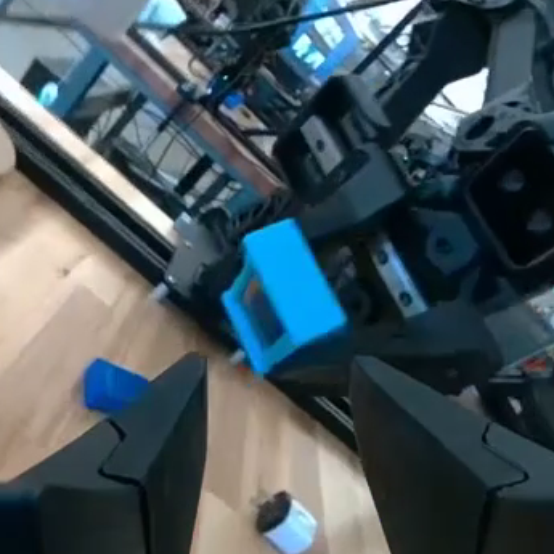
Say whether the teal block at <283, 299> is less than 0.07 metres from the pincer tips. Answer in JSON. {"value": true}
